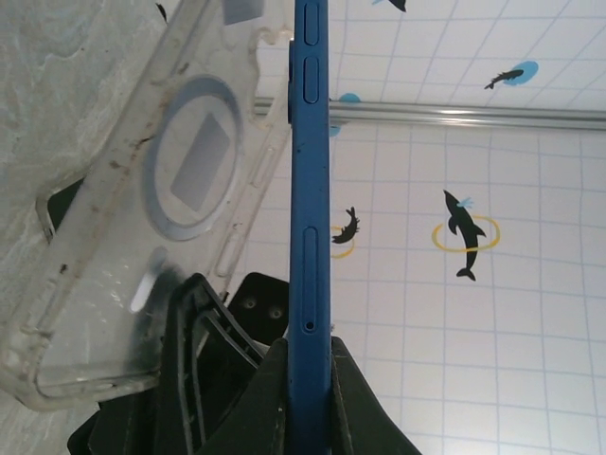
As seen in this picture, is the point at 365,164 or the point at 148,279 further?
the point at 365,164

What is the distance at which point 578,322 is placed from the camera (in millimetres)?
710

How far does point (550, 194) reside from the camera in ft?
2.504

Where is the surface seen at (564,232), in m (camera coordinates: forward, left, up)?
(0.746, -0.534, -0.007)

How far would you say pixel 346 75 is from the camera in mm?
719

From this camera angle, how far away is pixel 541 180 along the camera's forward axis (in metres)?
0.770

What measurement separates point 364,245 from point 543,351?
393 mm

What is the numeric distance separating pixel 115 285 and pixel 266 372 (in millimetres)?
55

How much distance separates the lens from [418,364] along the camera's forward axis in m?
0.710

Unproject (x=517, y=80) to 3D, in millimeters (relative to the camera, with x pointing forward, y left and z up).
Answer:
(688, -404, 279)

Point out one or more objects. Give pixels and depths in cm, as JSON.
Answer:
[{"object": "slim blue phone", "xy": [310, 190], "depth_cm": 8.2}]

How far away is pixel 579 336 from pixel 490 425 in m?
0.244

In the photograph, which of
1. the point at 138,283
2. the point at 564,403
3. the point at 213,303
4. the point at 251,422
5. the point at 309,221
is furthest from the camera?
the point at 564,403

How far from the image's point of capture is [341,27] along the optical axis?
0.599 m

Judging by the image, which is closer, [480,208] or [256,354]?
[256,354]

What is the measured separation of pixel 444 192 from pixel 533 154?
0.210 m

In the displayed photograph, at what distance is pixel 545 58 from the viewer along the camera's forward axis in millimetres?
629

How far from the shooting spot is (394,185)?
31.04 inches
